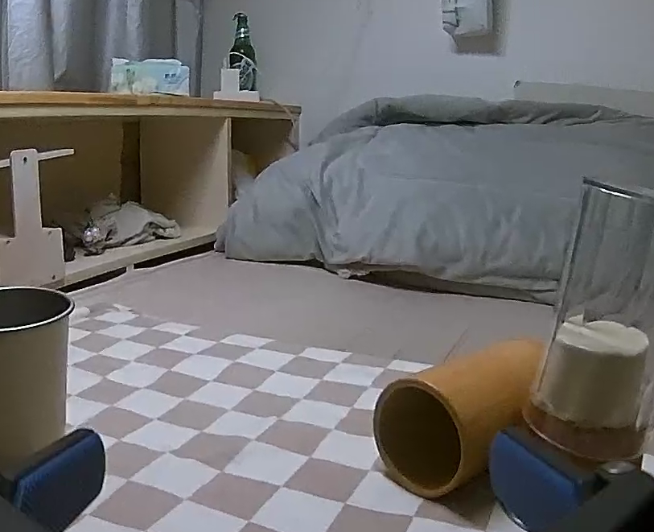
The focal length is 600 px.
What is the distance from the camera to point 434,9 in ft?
4.533

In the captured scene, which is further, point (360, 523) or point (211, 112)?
point (211, 112)

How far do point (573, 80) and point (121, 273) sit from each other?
1.088m

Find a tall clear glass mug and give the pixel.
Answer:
(632,307)

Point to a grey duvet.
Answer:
(572, 202)

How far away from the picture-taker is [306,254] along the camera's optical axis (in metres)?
1.156

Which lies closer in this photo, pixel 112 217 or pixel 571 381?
pixel 571 381

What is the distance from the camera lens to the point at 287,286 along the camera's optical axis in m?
1.031

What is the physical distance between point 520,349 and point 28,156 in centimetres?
71.4

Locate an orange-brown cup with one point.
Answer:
(455, 419)

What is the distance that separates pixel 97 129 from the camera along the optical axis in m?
1.239

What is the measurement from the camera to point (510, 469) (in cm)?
11.6

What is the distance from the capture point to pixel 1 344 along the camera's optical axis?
0.935ft

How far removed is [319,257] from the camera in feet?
3.779

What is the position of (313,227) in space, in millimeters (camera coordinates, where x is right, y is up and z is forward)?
(-26, 74, 1144)

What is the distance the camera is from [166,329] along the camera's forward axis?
1.926ft

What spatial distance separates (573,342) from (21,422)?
0.304 metres

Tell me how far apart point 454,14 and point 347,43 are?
31.3 cm

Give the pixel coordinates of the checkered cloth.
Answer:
[258, 451]

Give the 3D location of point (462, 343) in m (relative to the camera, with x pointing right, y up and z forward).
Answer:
(0.190, -0.107, 0.818)

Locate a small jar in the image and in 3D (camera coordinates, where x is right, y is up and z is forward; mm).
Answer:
[592,395], at (131, -63, 270)

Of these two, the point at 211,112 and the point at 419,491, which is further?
the point at 211,112
